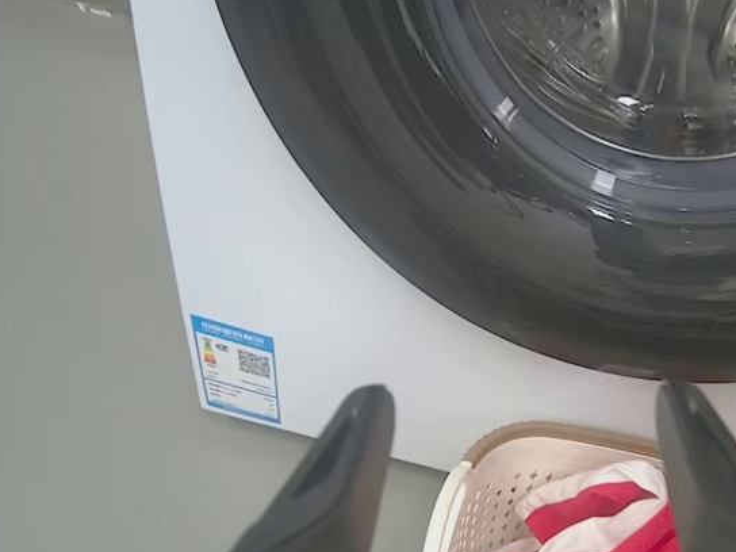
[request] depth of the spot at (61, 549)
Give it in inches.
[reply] 21.4 in
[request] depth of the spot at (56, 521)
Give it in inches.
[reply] 22.2 in
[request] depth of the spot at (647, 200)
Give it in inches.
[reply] 14.2 in
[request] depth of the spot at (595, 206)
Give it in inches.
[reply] 14.6 in
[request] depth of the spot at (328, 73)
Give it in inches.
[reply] 13.9 in
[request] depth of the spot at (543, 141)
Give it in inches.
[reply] 14.7 in
